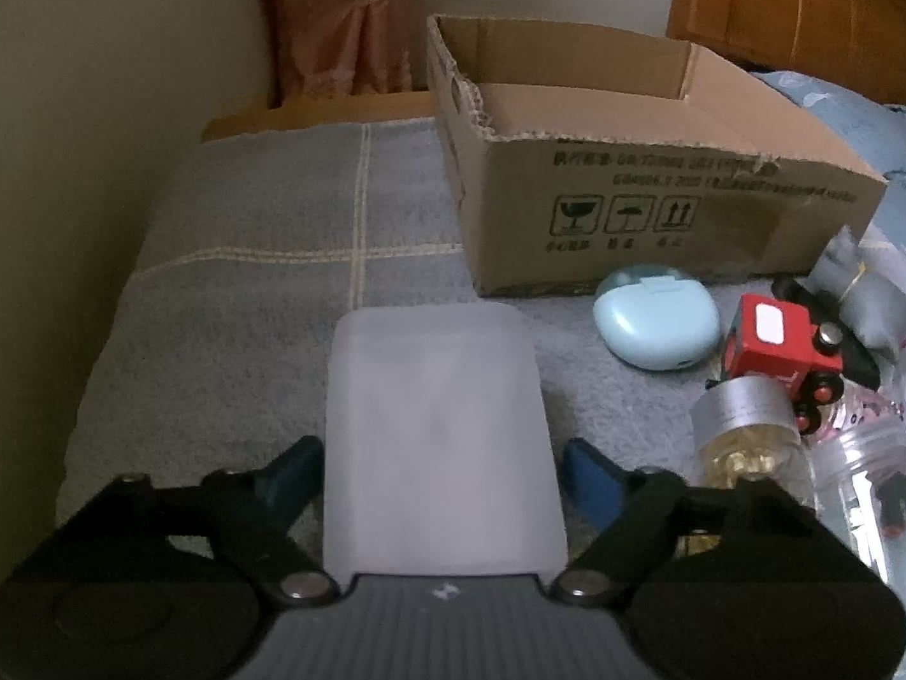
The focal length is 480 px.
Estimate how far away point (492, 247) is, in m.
0.18
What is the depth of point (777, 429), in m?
0.12
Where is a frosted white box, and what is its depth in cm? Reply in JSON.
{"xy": [437, 440], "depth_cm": 12.0}
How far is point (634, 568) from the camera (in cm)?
6.3
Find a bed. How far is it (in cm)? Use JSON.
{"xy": [258, 286], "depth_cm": 20.7}
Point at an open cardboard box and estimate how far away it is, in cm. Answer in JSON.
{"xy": [641, 204], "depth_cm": 17.5}
